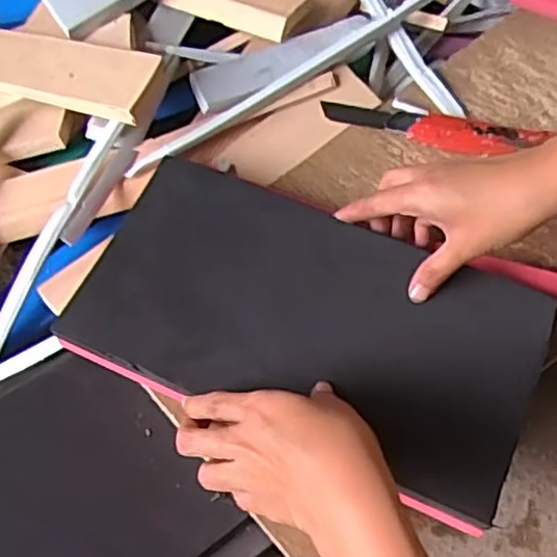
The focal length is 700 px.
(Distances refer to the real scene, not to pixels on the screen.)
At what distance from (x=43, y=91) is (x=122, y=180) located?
0.101 m

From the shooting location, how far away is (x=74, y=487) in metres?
0.417

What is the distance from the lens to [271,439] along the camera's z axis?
1.118 feet

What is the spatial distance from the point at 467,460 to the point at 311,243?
169mm

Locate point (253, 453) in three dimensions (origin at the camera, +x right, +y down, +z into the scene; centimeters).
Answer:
(-1.3, 9.0, 35.3)

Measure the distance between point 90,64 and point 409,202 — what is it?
0.269 metres

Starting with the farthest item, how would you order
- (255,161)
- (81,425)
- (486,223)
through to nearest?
1. (255,161)
2. (81,425)
3. (486,223)

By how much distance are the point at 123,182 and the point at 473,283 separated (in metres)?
0.257

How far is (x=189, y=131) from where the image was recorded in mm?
529

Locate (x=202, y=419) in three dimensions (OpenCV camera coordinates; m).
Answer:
(-0.045, 0.084, 0.407)

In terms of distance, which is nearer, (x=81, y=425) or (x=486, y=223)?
(x=486, y=223)

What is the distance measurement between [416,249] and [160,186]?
180 mm

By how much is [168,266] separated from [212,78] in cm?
17.0

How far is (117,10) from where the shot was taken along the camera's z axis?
0.571m

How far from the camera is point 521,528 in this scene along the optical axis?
18.31 inches

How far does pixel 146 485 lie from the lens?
0.423m

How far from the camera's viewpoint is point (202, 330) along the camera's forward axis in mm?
430

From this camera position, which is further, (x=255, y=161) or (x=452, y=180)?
(x=255, y=161)

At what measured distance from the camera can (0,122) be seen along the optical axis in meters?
0.552

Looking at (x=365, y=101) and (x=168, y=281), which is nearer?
(x=168, y=281)

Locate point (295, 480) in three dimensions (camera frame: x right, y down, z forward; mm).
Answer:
(8, 94, 319)

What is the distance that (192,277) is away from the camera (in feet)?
1.446

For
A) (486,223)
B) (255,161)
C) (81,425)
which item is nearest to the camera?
(486,223)
